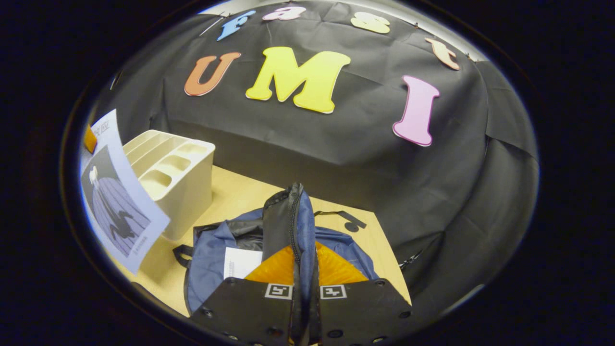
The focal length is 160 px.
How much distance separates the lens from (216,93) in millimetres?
486

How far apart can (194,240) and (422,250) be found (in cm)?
99.9

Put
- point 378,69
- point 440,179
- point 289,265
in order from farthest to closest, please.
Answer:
point 440,179 > point 378,69 > point 289,265

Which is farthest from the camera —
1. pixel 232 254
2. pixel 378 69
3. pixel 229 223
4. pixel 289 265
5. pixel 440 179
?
pixel 440 179

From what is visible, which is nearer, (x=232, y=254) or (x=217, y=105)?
(x=232, y=254)

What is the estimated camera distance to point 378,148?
473 millimetres

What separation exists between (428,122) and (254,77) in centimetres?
67.9

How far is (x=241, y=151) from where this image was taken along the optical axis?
569mm

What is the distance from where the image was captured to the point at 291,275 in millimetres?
82

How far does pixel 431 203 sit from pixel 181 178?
0.852 meters

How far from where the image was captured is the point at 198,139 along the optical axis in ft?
1.869

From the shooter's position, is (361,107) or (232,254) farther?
(361,107)

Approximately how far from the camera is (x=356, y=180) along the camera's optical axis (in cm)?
55.0

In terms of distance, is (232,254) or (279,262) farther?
(232,254)

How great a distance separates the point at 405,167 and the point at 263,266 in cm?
57.3

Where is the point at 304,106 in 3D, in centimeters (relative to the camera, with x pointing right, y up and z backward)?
(-1.5, 27.6, -48.2)

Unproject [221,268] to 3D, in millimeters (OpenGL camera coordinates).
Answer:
(-171, -202, -208)

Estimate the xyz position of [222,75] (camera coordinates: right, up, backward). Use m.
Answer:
(-0.388, 0.515, -0.452)

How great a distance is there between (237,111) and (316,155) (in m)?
0.382

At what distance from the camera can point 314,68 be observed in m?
0.423

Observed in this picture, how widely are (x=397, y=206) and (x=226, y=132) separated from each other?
2.659ft

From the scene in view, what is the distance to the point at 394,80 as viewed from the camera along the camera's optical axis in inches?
14.87

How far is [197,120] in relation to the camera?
20.99 inches
